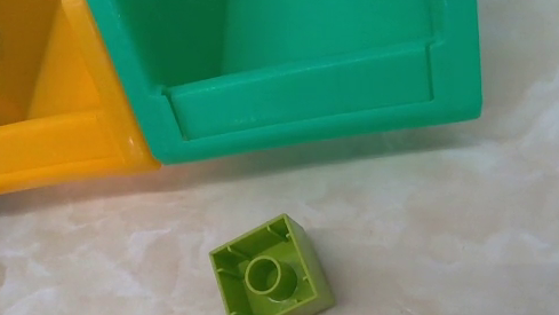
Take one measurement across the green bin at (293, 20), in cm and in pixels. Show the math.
Real size ~ 12.1 cm
Edge pixels: (99, 30), (477, 17)
Apparent size = sqrt((477 - 99)**2 + (30 - 17)**2) = 378 px
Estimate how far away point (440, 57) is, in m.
0.139
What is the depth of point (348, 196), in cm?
17.8
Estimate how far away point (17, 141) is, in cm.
18.3
